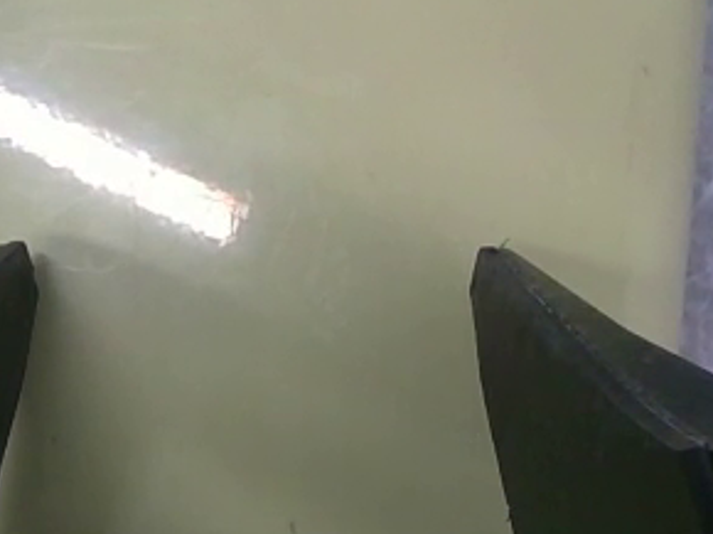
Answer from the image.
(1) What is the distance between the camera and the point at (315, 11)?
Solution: about 154 mm
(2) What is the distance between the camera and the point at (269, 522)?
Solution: about 149 mm
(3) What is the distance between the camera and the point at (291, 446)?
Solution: about 150 mm
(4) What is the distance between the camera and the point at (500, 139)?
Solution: about 155 mm
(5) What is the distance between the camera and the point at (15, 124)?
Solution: about 151 mm
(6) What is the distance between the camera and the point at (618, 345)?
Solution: about 106 mm
